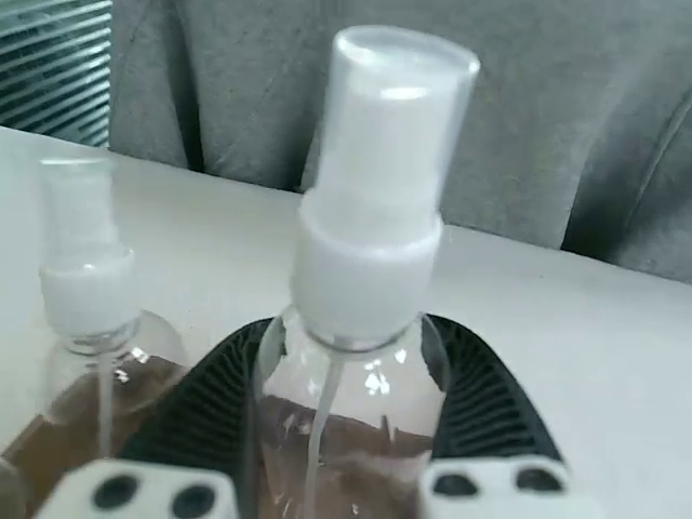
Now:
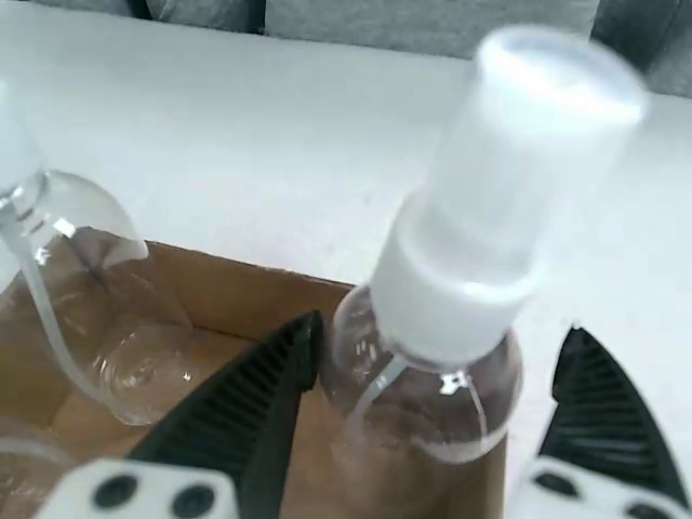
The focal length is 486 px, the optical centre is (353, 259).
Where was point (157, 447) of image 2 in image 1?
on the gripper
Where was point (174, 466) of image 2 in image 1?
on the gripper
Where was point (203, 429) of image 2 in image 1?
on the gripper
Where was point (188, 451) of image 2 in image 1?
on the gripper
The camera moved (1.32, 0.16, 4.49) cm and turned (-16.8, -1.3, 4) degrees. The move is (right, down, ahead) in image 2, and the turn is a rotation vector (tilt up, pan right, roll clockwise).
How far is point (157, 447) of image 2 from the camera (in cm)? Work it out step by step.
Match in image 1: it moves with the camera, so can't triangulate
Estimated depth: about 8.2 cm
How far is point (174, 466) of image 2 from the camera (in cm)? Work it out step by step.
Match in image 1: it moves with the camera, so can't triangulate
Estimated depth: about 8.0 cm
